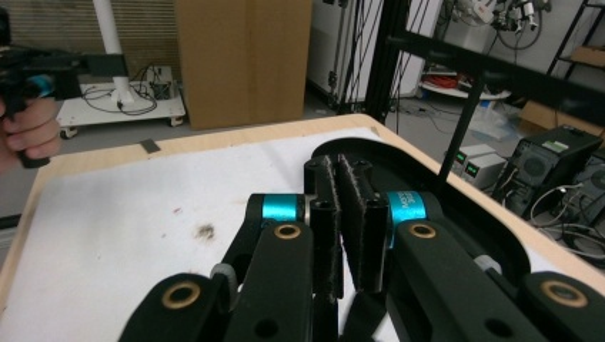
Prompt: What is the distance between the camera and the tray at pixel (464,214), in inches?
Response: About 15.1 in.

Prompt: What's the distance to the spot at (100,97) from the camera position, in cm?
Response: The camera is 197.4 cm from the spot at (100,97).

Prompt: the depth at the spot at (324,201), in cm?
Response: Depth: 8.2 cm.

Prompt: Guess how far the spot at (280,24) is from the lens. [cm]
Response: Estimated at 175.5 cm.

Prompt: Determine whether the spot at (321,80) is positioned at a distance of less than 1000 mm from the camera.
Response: no

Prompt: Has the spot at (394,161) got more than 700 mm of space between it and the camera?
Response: no

